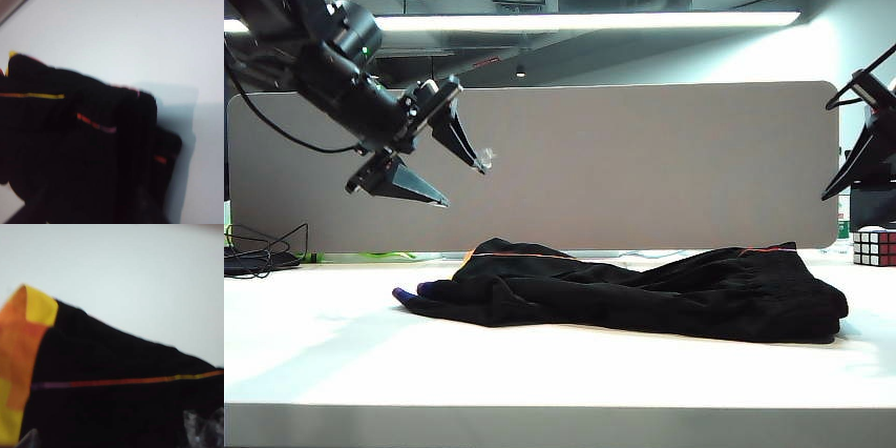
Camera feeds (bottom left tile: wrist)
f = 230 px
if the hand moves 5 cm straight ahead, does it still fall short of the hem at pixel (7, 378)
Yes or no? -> Yes
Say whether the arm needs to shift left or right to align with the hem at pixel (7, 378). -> The hem at pixel (7, 378)? left.
